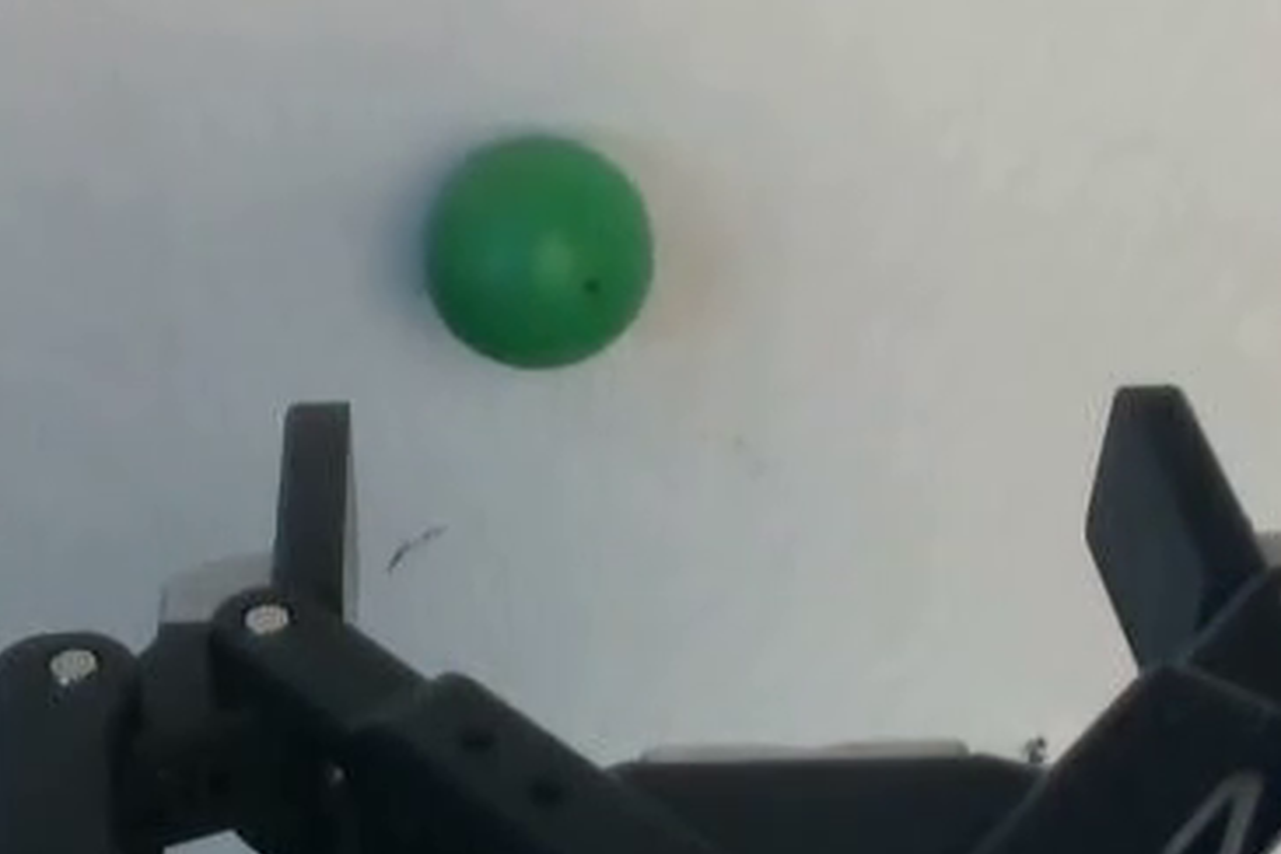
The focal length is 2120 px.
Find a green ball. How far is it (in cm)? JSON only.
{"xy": [540, 253], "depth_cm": 38.9}
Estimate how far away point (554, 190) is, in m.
0.39
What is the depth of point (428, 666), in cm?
50.1
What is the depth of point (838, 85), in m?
0.40
